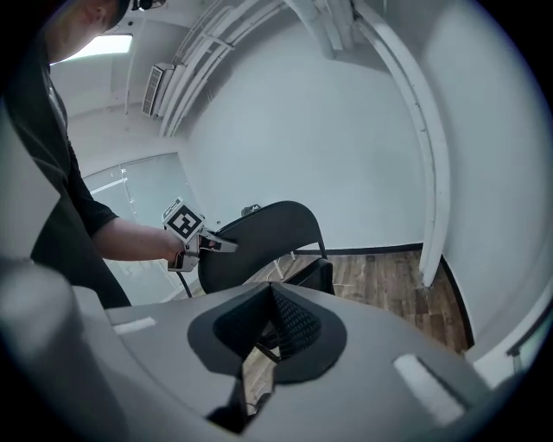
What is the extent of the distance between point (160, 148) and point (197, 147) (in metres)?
0.76

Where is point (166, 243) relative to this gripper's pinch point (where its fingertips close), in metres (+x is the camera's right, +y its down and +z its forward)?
(-0.234, 0.002, 0.134)

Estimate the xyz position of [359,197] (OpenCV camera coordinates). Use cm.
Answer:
(81.6, -20.8, 111.5)

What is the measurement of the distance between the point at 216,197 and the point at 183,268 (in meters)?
2.28

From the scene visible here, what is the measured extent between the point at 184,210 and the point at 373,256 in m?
1.64

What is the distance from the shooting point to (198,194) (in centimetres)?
252.3

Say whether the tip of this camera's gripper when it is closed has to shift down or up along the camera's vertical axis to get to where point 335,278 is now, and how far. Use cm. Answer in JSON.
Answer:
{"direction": "down", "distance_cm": 54.6}

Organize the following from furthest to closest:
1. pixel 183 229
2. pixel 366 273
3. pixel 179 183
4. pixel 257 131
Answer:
pixel 179 183, pixel 257 131, pixel 366 273, pixel 183 229

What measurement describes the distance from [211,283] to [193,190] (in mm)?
2644

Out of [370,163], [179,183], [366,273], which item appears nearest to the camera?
[370,163]

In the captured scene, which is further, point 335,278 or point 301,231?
point 335,278

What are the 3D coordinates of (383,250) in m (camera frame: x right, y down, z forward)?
(1.166, 0.342, 1.149)

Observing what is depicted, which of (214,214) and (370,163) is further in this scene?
(214,214)

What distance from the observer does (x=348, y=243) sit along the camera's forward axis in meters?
1.36

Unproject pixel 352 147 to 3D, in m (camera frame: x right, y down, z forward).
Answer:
(0.691, -0.634, 0.969)

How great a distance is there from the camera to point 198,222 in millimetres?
253

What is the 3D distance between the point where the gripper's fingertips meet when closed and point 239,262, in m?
0.29

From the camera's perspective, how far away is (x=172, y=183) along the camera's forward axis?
2.06m

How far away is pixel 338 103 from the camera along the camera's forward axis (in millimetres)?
856

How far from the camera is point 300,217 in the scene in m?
0.44

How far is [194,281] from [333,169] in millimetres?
2875

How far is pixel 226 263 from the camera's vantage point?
1.151ft

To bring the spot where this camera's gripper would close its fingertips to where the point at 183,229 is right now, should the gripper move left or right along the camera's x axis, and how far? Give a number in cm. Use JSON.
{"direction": "left", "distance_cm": 17.9}

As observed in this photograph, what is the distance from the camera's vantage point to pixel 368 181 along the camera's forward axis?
1014mm

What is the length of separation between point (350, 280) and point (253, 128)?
6.445ft

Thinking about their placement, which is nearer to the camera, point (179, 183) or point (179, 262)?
point (179, 262)

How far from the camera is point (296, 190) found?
1.45m
